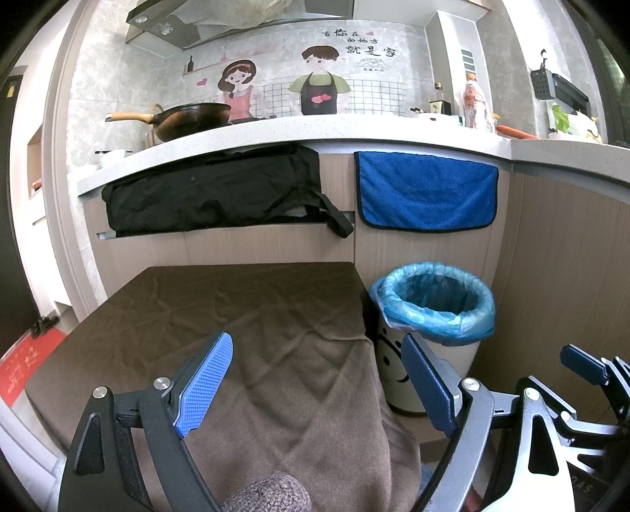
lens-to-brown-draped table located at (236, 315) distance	0.381 metres
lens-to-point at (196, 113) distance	0.626 metres
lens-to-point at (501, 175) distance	0.435 metres
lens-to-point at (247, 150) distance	0.484 metres
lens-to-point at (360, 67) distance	0.789 metres
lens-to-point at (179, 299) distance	0.427 metres
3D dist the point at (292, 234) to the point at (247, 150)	0.222 metres
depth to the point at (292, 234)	0.547 metres
